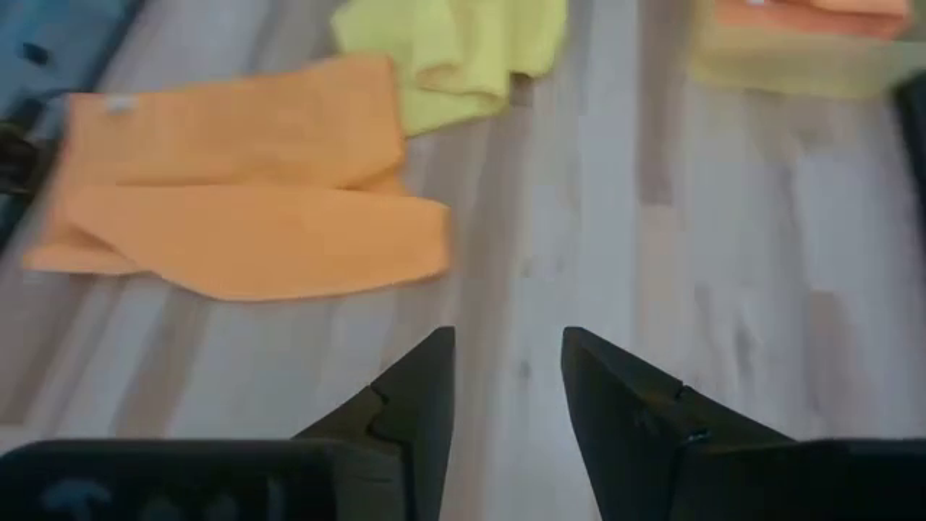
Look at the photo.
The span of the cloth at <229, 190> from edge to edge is 28 cm.
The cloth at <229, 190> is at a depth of 37 cm.
